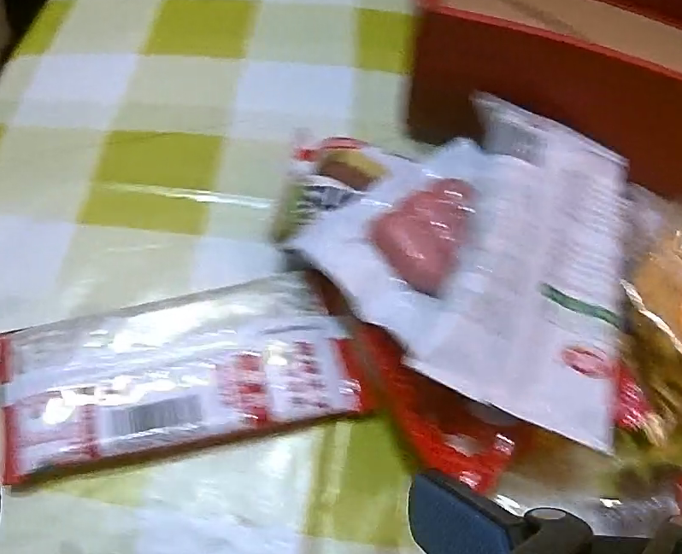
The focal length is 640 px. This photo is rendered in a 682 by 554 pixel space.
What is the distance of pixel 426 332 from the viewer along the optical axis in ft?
0.646

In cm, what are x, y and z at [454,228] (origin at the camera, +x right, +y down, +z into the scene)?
(4.1, -1.8, 23.0)

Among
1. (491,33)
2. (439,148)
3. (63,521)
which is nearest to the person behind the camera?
(63,521)

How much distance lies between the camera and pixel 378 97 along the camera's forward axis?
11.99 inches

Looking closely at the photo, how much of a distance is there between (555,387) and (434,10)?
0.145 meters

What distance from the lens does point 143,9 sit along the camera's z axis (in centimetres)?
33.1

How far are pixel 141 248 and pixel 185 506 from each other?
0.106 m

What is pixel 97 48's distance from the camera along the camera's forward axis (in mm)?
312

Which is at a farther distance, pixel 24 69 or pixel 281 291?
pixel 24 69

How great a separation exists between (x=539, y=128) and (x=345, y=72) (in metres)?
0.114

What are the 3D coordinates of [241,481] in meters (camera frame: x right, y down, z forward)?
(-0.032, 0.069, 0.207)

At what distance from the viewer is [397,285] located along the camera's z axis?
0.222 m

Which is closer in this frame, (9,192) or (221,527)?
(221,527)

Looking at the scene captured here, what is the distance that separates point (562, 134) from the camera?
9.50 inches

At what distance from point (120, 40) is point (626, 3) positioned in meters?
0.330

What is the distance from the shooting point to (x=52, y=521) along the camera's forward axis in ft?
0.626

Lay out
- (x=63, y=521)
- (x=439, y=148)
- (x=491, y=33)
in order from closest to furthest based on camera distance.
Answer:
1. (x=63, y=521)
2. (x=491, y=33)
3. (x=439, y=148)

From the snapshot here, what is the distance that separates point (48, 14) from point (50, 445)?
0.870 ft

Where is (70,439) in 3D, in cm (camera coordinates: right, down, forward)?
(-9.0, 5.5, 19.7)

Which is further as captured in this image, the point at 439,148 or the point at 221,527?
the point at 439,148

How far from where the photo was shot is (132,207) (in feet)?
0.850

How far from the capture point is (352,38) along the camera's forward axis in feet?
1.072

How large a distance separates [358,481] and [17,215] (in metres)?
0.181
